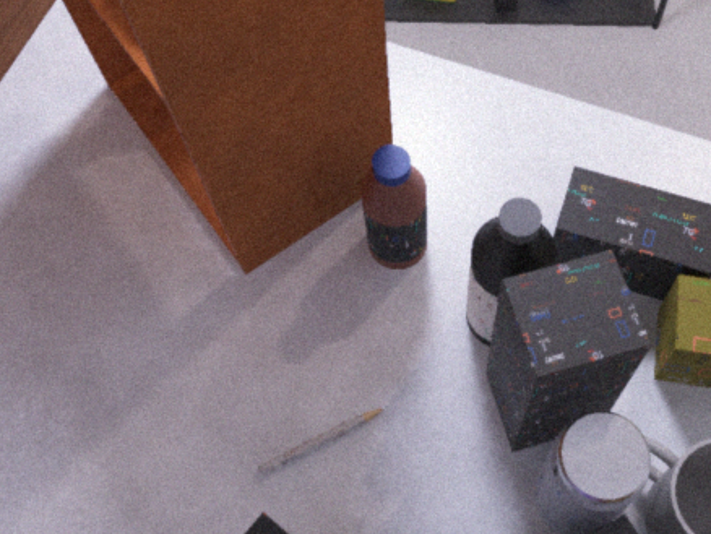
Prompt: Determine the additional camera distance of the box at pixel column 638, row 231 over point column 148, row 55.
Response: ~203 mm

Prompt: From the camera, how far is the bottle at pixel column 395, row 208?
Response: ~751 mm

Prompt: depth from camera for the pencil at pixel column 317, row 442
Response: ~786 mm

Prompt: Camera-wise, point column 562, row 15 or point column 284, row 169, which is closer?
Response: Point column 284, row 169

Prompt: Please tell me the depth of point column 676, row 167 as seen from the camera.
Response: ~871 mm

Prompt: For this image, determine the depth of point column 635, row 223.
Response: ~767 mm

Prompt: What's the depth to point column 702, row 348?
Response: ~720 mm

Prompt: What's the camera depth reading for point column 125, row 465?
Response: ~800 mm

